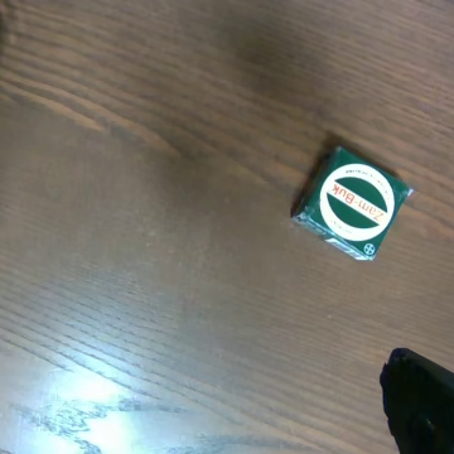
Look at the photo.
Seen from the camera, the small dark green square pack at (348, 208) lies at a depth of 298 mm.
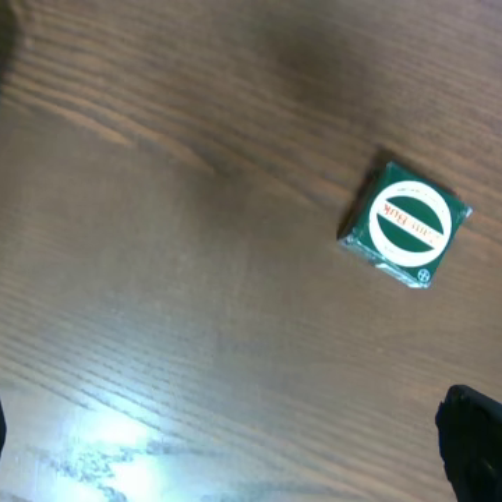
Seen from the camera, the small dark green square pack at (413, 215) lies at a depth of 299 mm.
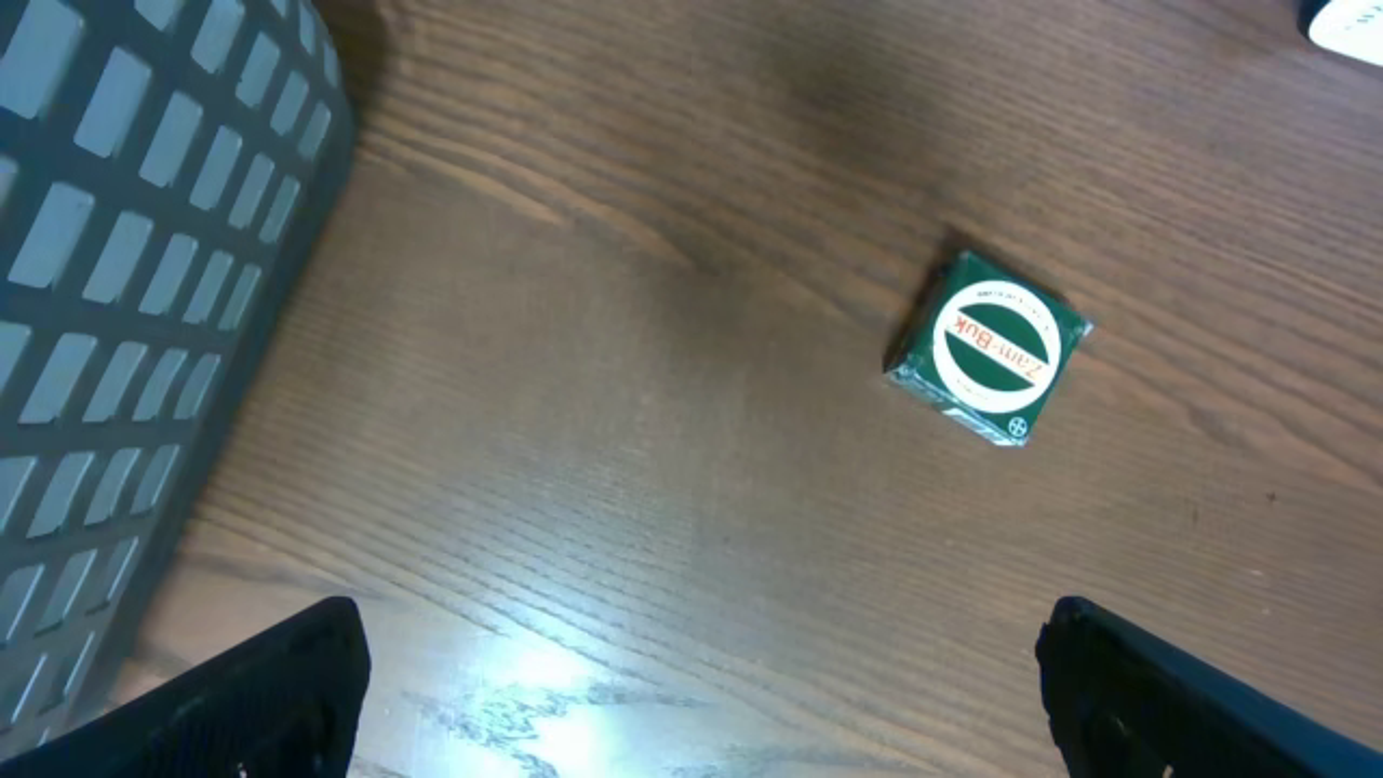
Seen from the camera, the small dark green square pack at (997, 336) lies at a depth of 299 mm.
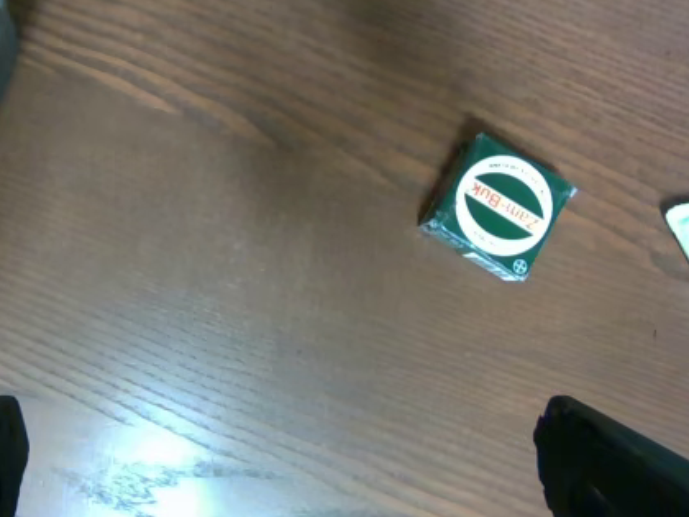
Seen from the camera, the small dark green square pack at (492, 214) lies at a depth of 298 mm.
